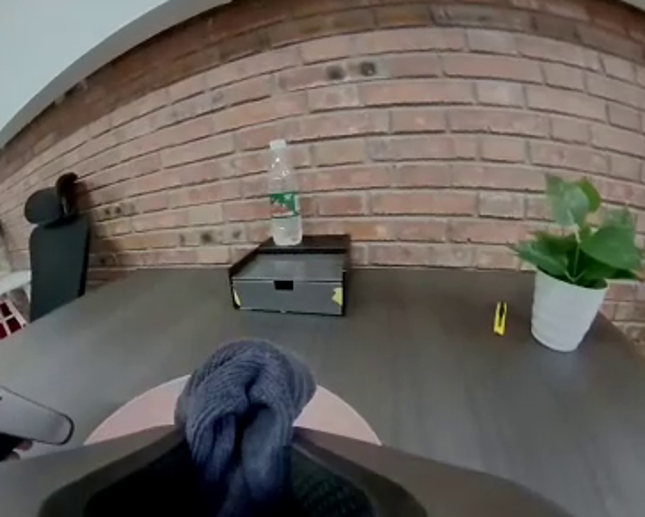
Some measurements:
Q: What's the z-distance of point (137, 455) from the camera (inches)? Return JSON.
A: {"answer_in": 2.0}
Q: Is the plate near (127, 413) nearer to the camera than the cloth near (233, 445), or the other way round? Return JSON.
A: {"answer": "cloth"}
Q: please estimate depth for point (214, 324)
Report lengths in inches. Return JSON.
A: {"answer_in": 16.3}
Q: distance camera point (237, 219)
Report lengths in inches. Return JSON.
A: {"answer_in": 26.8}
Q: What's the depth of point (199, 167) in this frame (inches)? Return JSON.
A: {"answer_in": 25.7}
